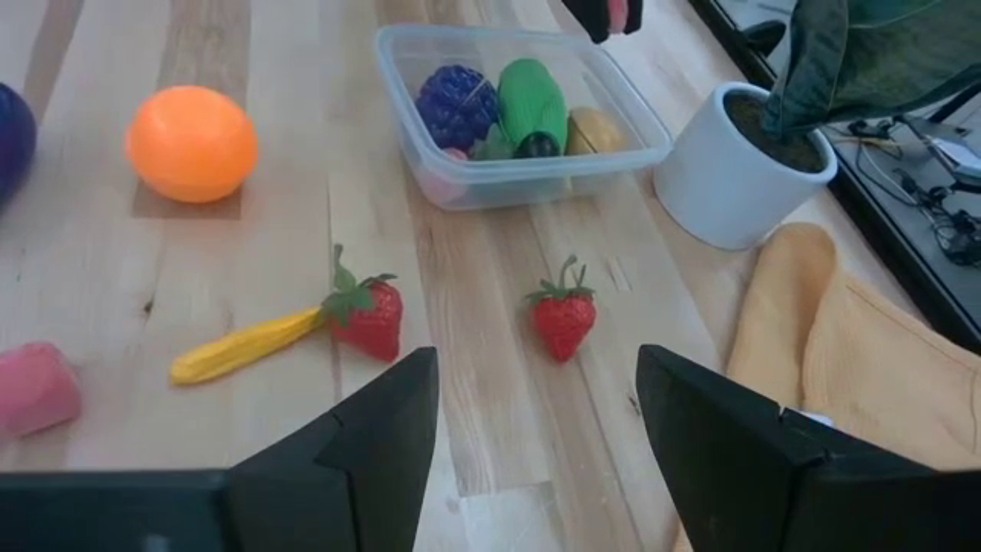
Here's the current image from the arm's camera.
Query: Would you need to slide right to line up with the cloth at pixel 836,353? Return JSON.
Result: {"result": true}
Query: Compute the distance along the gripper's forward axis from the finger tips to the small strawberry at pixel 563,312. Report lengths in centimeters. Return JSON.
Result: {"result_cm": 13.1}
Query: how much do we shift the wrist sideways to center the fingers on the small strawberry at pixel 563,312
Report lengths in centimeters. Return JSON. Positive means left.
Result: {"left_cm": -2.4}
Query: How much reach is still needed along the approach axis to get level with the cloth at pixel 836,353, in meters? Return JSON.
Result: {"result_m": 0.177}
